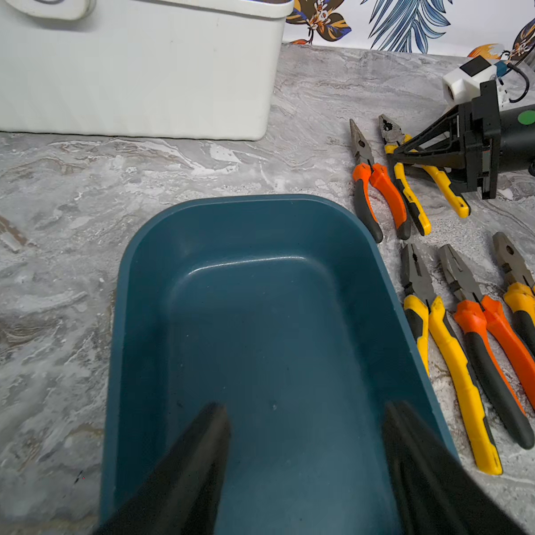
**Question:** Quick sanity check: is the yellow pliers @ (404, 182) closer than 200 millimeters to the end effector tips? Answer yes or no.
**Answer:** no

